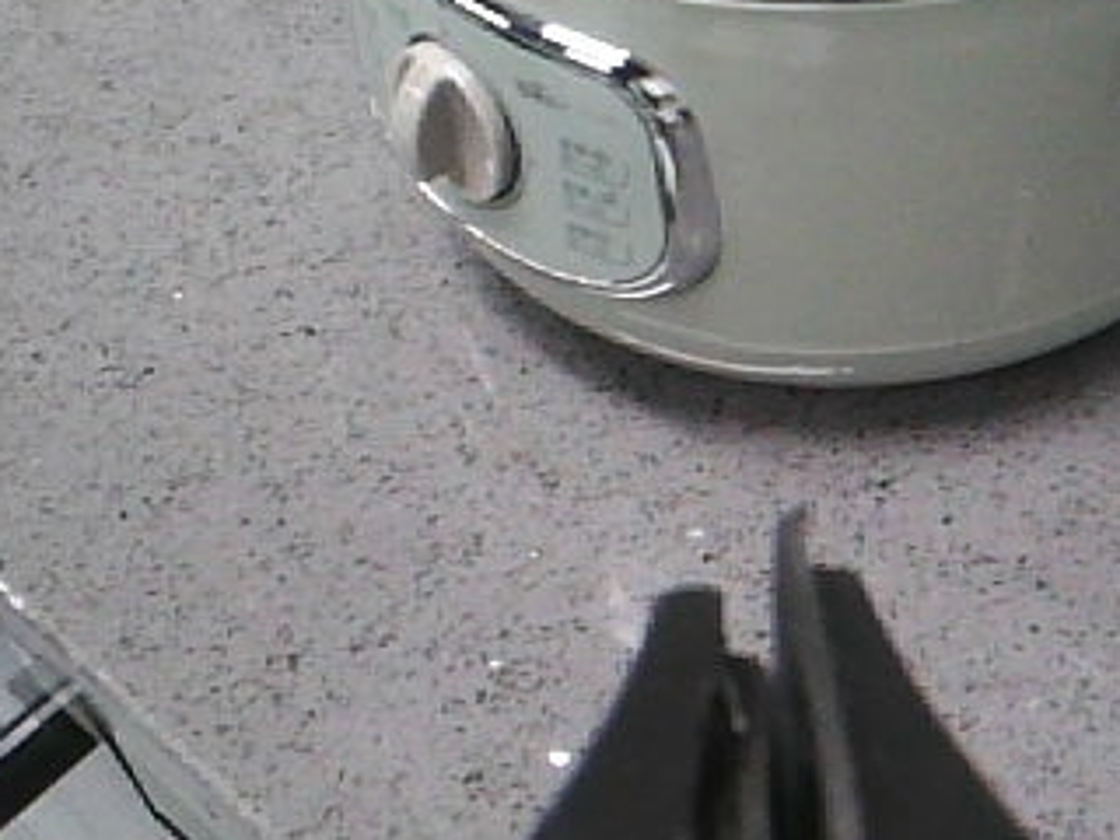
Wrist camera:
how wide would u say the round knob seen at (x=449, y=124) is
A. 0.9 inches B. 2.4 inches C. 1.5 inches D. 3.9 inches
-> C
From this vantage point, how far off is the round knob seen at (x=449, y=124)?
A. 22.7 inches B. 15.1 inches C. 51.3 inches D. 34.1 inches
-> B
